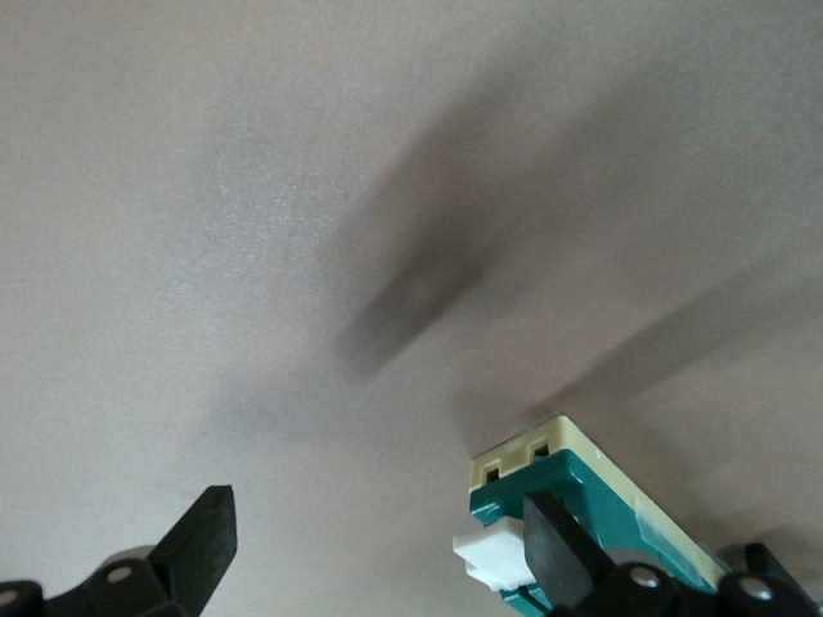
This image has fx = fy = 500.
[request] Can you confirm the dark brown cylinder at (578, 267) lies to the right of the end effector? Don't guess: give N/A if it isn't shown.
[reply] N/A
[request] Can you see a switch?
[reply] yes
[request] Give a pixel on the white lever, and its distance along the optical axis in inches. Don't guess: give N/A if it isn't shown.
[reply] (489, 553), 6.4 inches
